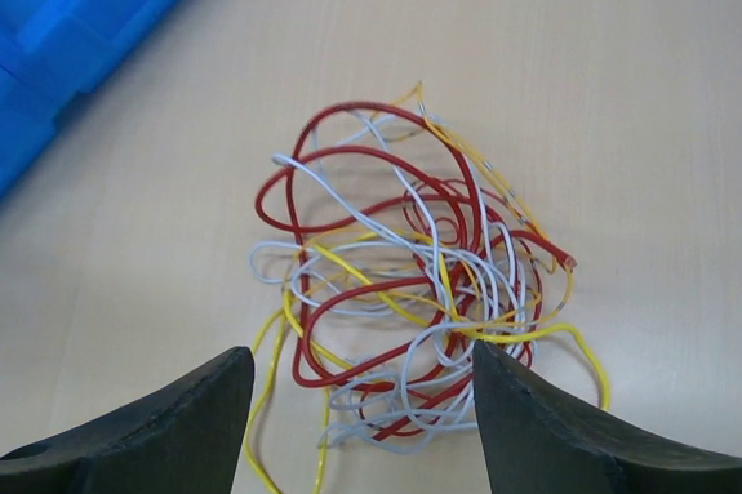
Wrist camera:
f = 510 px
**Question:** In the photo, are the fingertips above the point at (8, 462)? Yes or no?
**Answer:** Yes.

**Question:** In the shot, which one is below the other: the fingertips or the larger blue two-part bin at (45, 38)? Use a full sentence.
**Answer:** The fingertips appear below the larger blue two-part bin at (45, 38) in the shot.

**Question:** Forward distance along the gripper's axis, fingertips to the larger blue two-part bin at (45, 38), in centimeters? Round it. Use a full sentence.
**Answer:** Along the tool axis, the larger blue two-part bin at (45, 38) sits beyond the tool tip by 17 cm.

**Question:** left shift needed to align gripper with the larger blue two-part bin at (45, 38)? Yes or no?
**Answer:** Yes

